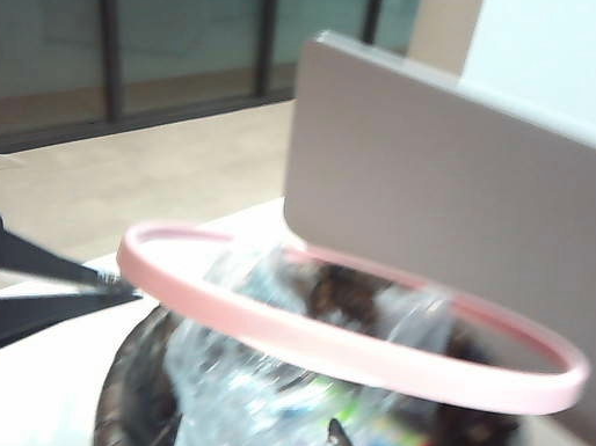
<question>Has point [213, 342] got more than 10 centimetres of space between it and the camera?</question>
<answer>yep</answer>
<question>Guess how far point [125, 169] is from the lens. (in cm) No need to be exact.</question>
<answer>approximately 274 centimetres</answer>
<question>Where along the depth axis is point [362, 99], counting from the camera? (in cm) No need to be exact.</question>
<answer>approximately 70 centimetres</answer>
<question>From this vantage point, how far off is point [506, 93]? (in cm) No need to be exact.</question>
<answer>approximately 183 centimetres</answer>
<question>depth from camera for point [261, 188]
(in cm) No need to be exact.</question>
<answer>approximately 276 centimetres</answer>
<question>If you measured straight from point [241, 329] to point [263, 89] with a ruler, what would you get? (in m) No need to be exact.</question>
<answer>approximately 3.51 metres</answer>
